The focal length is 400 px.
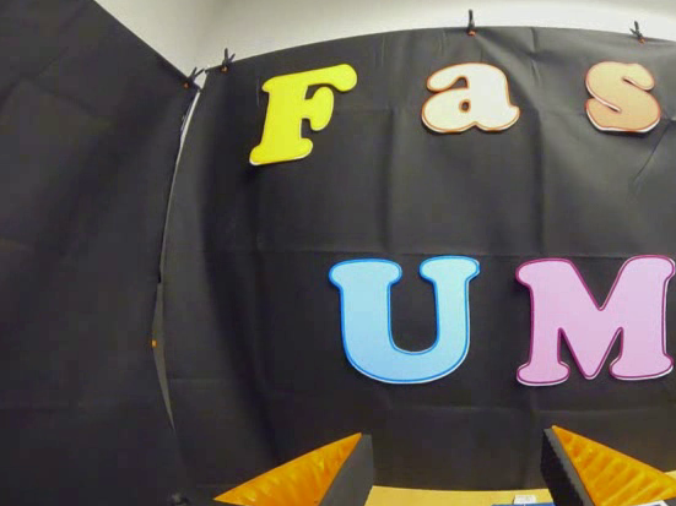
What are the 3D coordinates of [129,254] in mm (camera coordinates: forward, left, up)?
(972, 580, 5)

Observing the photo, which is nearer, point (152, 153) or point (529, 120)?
point (529, 120)

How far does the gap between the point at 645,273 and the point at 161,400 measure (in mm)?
1249

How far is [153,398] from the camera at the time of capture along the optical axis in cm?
91.4

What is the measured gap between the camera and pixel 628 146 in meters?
0.688

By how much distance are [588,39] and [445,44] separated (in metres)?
0.392

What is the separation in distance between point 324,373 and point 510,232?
56.6 cm

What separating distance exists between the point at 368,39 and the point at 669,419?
137.1cm

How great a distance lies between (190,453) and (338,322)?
2.049 feet

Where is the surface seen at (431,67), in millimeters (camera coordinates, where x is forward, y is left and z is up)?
(893, -206, 546)

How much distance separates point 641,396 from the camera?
61.7cm

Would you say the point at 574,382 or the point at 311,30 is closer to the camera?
the point at 574,382

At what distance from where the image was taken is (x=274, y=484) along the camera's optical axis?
0.099 m

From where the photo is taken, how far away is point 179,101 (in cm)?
112.7

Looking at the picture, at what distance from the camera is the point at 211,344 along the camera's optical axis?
0.982 meters

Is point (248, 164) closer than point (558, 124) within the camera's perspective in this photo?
No

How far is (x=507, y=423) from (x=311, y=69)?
3.781 feet

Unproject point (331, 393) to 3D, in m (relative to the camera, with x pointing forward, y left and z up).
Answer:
(0.883, 0.030, -0.375)

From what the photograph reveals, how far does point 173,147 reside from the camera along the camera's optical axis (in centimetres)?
111.4

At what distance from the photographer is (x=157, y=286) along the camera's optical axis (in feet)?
3.370

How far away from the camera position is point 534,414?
72.9 cm
